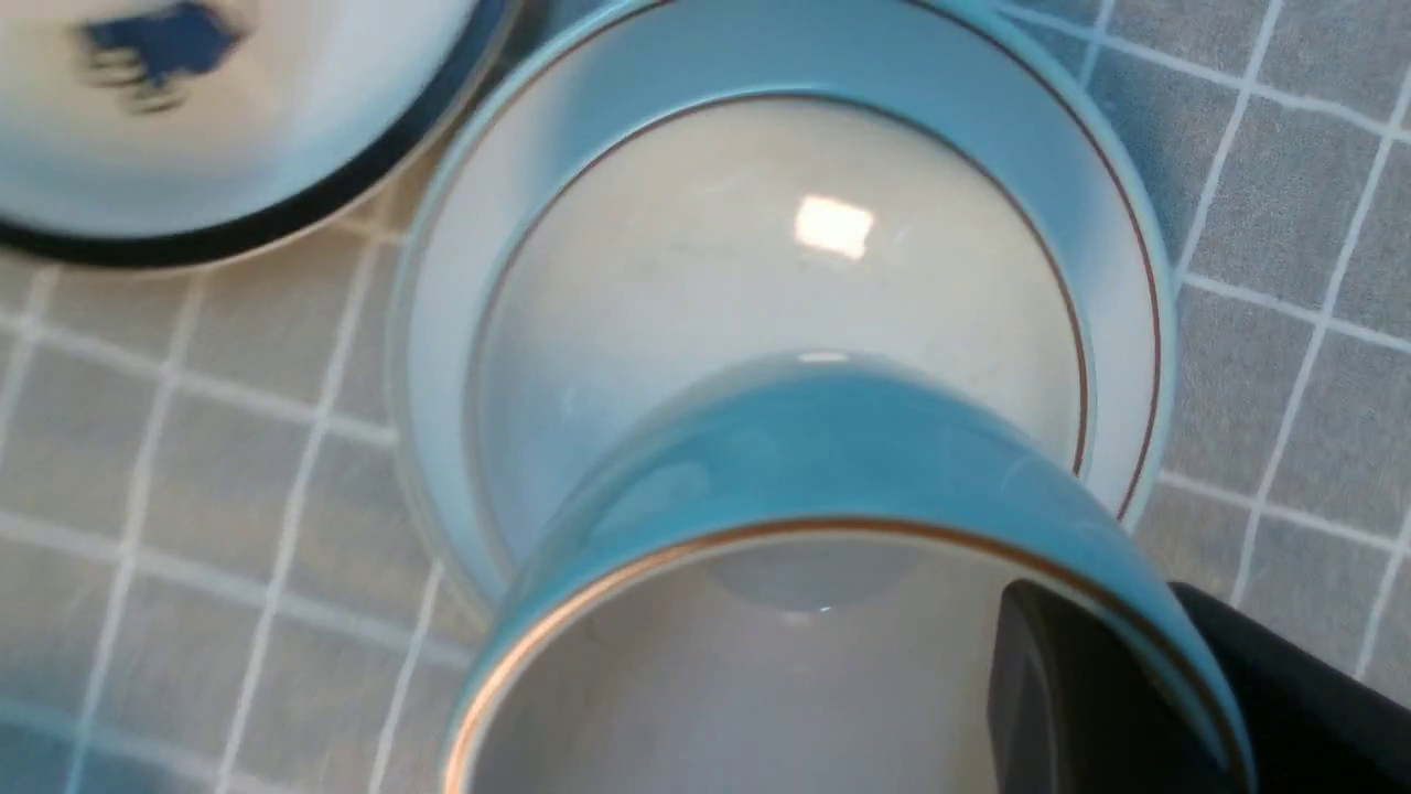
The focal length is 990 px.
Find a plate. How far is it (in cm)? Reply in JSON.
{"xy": [590, 290], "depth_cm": 23.9}
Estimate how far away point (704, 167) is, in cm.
23.7
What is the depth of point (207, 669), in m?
0.255
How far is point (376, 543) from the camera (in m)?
0.252
